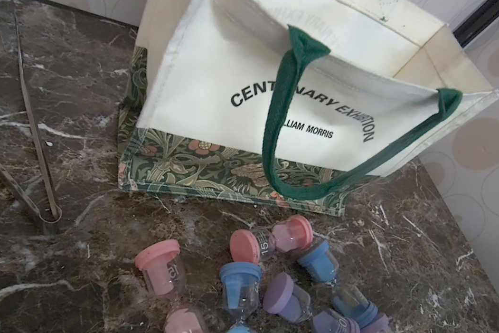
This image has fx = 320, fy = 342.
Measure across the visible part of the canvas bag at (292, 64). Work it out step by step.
True size ~ 36.9 cm
Edge pixels: (136, 46), (492, 88)
Size in pixels = sqrt((492 - 136)**2 + (88 - 46)**2) = 358 px
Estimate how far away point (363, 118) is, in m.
0.32
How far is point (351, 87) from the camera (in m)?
0.26
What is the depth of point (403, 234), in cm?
55.5
